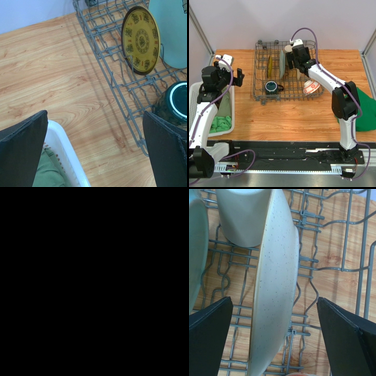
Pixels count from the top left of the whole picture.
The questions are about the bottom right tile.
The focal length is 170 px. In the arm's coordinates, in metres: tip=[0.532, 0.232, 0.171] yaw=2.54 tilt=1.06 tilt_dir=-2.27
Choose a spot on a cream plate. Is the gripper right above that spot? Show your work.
Cream plate: pixel (275, 286)
Where the gripper would land: (275, 301)
Gap right in the image ≈ -0.006 m
Gap up in the image ≈ 0.007 m
Image right, in the arm's axes = (cos(yaw), sin(yaw)) = (cos(2.54), sin(2.54)) = (-0.824, 0.566)
Image up, in the arm's axes = (-sin(yaw), cos(yaw)) = (-0.566, -0.824)
Move = gap right * image right + gap up * image up = -0.006 * (-0.824, 0.566) + 0.007 * (-0.566, -0.824) = (0.001, -0.009) m
Goal = tip + move = (0.532, 0.232) + (0.001, -0.009) = (0.533, 0.223) m
Length of the move = sqrt(0.001^2 + (-0.009)^2) = 0.009 m
Lined up (within 0.02 m)? 0.009 < 0.02, so yes
